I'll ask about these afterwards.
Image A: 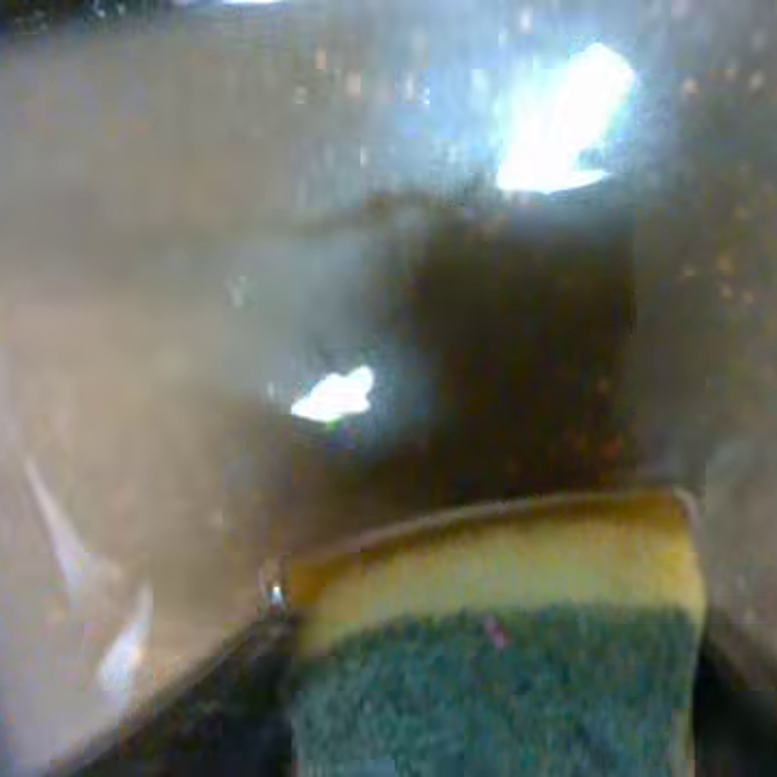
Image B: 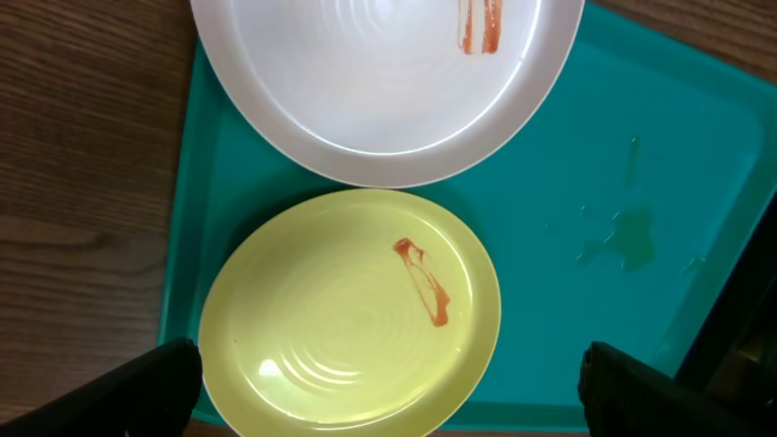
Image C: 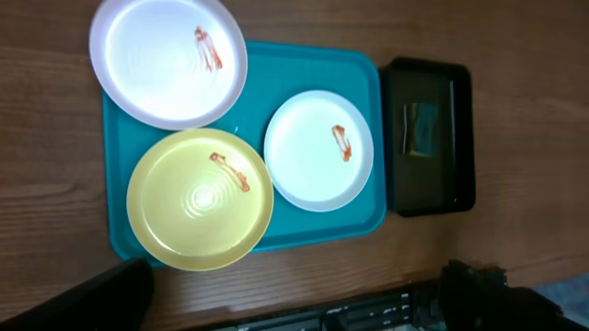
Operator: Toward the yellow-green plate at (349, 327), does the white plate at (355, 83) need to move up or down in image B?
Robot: down
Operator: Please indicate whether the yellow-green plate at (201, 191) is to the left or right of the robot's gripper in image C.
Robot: left
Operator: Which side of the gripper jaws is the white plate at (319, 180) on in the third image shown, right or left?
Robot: right
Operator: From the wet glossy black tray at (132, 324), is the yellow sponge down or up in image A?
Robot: down
